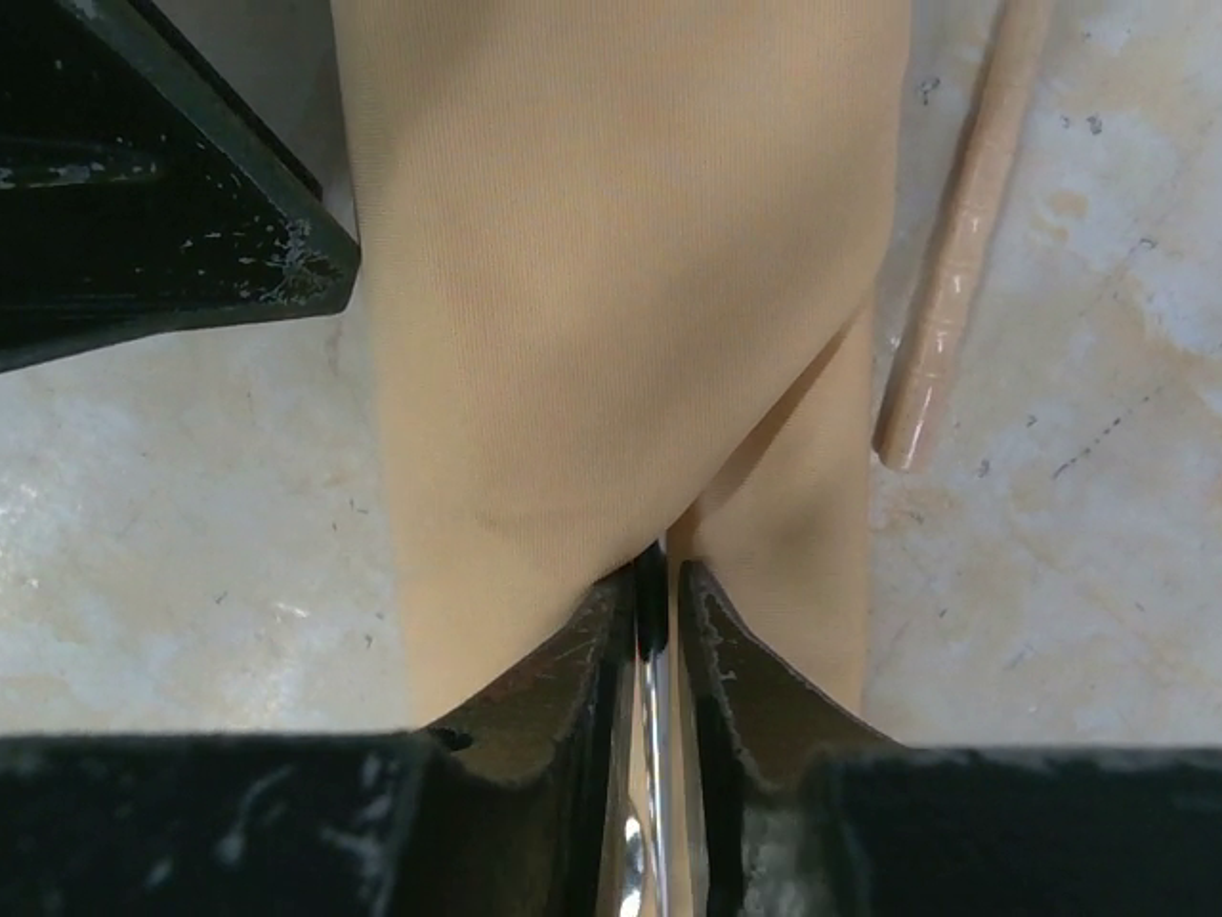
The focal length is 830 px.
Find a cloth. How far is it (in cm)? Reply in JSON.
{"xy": [621, 153], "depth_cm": 11.2}
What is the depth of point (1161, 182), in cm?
13.7
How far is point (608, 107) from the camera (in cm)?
11.0
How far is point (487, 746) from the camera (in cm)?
7.2
